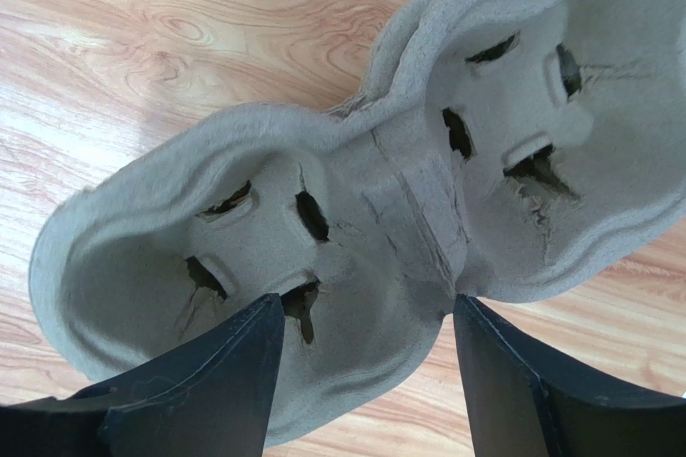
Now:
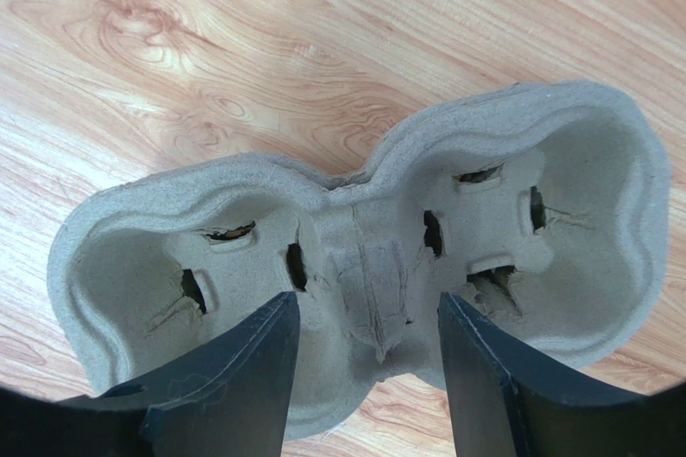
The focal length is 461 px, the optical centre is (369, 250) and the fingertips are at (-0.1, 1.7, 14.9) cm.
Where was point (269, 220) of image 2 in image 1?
[265, 174]
